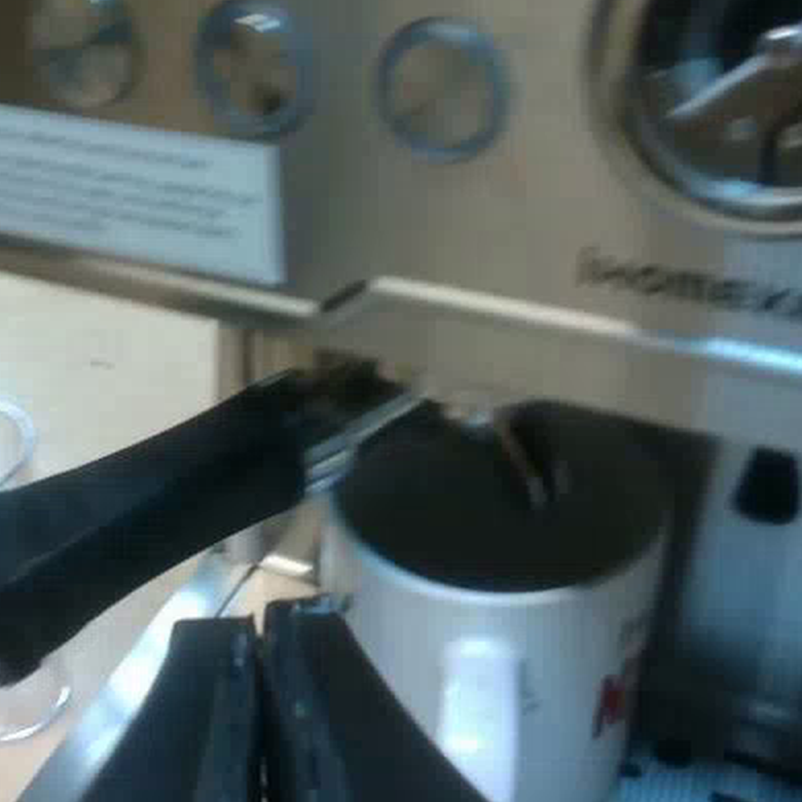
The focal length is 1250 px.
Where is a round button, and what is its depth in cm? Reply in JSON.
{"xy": [443, 95], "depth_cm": 18.1}
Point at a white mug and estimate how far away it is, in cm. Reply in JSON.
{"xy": [515, 677], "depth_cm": 26.9}
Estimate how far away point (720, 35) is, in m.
0.162
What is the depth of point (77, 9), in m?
0.202
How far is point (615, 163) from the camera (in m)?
0.175
